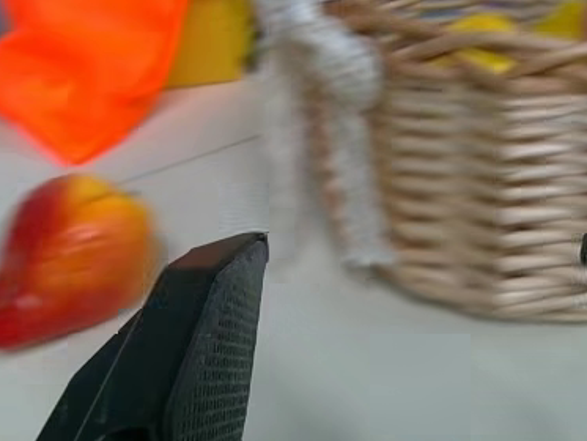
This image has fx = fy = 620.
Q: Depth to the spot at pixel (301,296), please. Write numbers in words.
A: nine inches
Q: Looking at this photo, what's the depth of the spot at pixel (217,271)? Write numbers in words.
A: three inches
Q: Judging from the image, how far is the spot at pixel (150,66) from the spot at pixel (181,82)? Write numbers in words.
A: two inches
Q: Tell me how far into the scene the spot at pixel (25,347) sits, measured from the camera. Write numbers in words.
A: nine inches
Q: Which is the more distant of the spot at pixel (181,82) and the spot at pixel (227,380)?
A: the spot at pixel (181,82)
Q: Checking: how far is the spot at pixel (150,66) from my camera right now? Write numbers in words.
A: fourteen inches
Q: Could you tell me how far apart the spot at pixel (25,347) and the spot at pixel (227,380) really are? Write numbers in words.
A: seven inches
